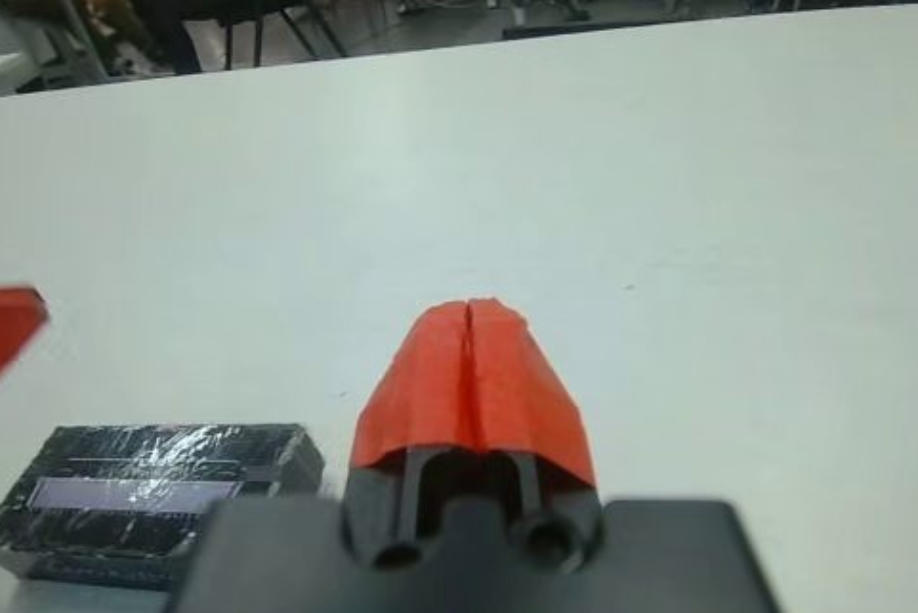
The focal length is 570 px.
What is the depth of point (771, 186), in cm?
32.3
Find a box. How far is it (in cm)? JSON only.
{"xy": [109, 503], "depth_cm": 20.2}
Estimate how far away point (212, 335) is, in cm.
30.6
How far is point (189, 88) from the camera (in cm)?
63.9
